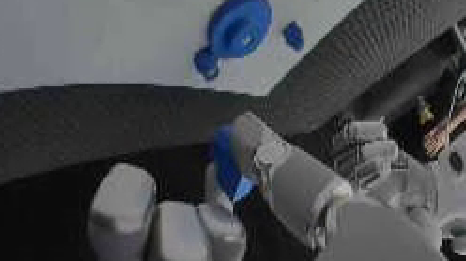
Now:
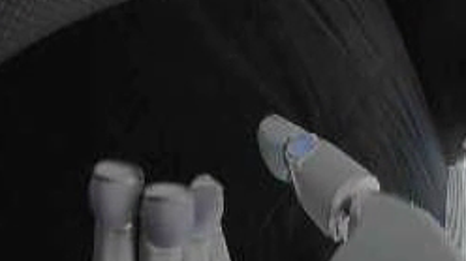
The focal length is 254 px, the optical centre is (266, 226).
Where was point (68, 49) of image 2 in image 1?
[44, 194]
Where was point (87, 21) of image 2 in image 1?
[64, 170]
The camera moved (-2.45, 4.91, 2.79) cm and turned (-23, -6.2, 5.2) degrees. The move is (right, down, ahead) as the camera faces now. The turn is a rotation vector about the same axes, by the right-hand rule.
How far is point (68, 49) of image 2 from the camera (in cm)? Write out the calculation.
Match in image 1: (44, 194)
Lens distortion: too large to triangulate
Estimated depth ≈ 18.3 cm
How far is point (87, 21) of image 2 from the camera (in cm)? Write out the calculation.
Match in image 1: (64, 170)
Lens distortion: too large to triangulate
Estimated depth ≈ 19.4 cm
